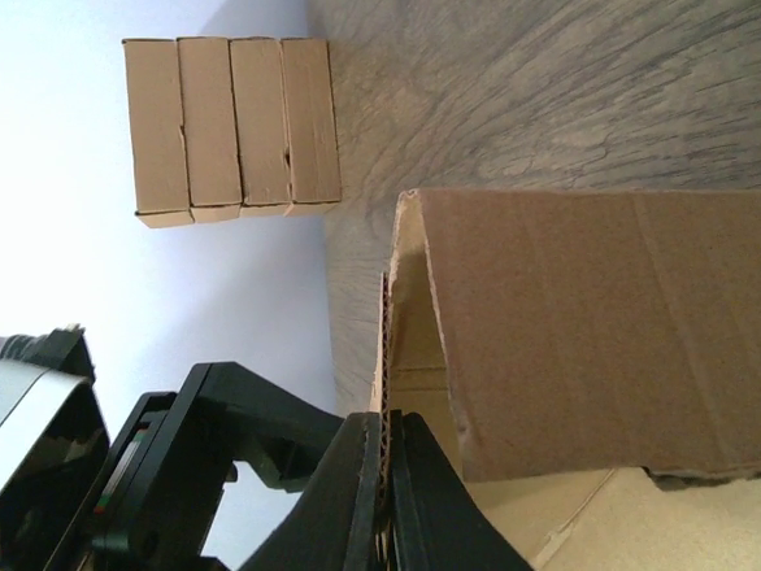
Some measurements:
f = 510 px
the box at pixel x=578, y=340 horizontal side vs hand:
right
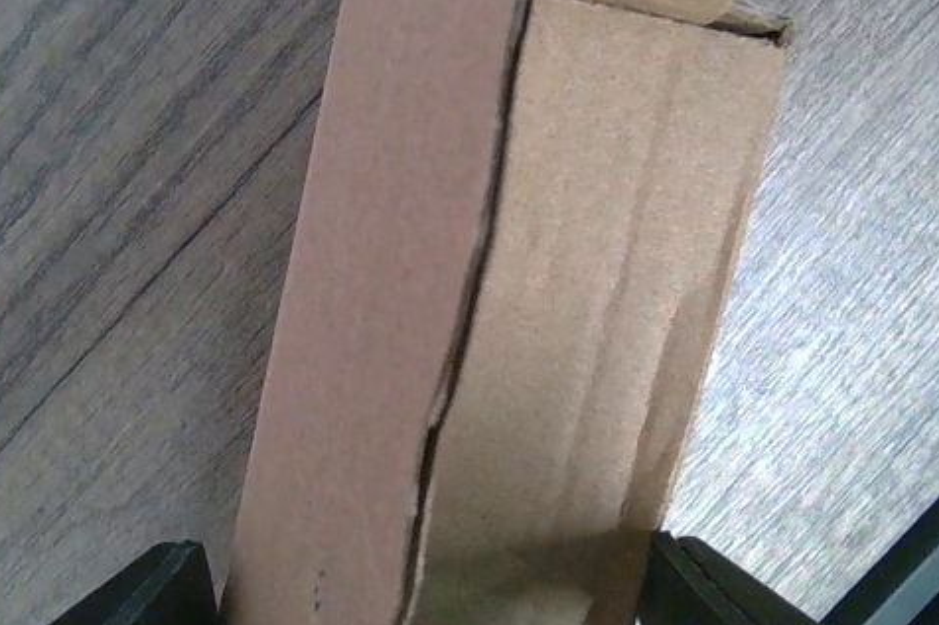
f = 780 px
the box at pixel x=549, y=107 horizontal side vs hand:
right
